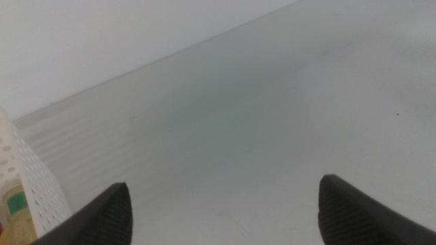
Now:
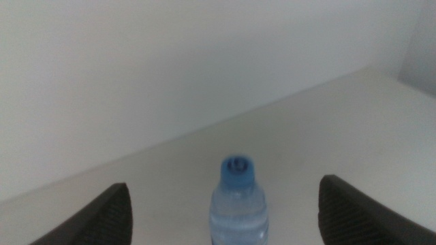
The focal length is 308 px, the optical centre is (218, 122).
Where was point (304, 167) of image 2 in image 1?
[330, 51]
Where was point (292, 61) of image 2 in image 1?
out of view
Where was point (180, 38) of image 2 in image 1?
out of view
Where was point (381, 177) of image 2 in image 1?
[401, 55]
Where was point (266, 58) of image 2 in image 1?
out of view
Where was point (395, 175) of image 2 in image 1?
[415, 52]
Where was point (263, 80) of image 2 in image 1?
out of view
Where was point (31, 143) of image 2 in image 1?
[90, 38]
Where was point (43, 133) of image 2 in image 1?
[99, 28]
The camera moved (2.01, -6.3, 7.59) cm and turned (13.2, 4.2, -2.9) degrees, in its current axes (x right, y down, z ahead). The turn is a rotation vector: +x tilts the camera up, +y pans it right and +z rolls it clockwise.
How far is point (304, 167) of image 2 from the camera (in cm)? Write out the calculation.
Match in image 1: (330, 51)
Lens distortion: small
With the camera's turn undone = (330, 51) rotated by (-13.2, -4.2, 2.9) degrees = (304, 129)
Parallax in y = 129 − 167 = -38 px
Pixels from centre = 129 − 122 = 7 px
Depth = (focal length × move down − pixels from centre × move ahead) / parallax = (308 × (-6.3) − 7 × 7.59) / (-38) = (-1940.4 − 53.13) / (-38) = -1993.53 / (-38) = 52.5 cm
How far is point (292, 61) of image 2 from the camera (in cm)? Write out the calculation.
Match in image 1: out of view, so can't triangulate
Depth by eye ≈ 62.0 cm
